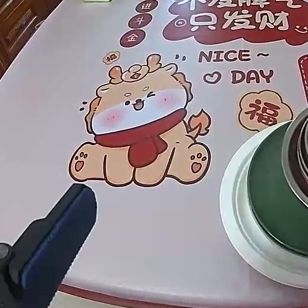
Report the point-to-point distance between the white plate near [238, 227] and the green bowl near [273, 200]. A rough figure will do. Answer in a sentence.
It comes to 5 centimetres.
Report the point-to-point distance between the spot at pixel [230, 169] and the spot at pixel [292, 150]. A rough figure will do. Answer in a sentence.
It comes to 10 centimetres.
Report the point-to-point distance between the spot at pixel [149, 245] and the spot at pixel [9, 255]. A rough figure will do. Answer in a sentence.
It comes to 30 centimetres.
Report the point-to-point distance between the spot at pixel [43, 133] and the spot at pixel [186, 198]. A rough figure will do. Answer in a sentence.
It comes to 28 centimetres.
